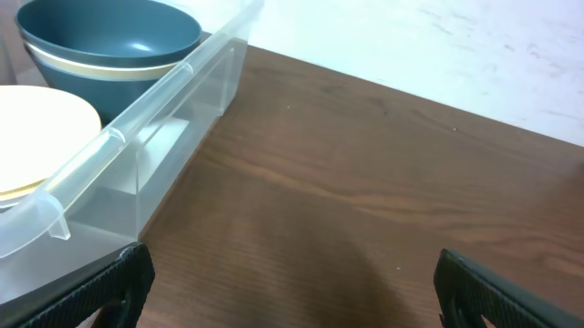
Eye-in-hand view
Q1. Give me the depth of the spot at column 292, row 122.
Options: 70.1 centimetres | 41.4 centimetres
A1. 41.4 centimetres

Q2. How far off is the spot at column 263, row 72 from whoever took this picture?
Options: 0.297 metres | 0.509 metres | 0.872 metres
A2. 0.509 metres

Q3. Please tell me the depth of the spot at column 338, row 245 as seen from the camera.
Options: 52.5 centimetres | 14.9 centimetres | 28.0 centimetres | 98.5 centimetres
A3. 28.0 centimetres

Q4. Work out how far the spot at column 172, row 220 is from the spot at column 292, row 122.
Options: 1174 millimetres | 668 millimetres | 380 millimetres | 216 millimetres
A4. 216 millimetres

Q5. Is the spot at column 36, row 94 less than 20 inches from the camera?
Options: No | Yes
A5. Yes

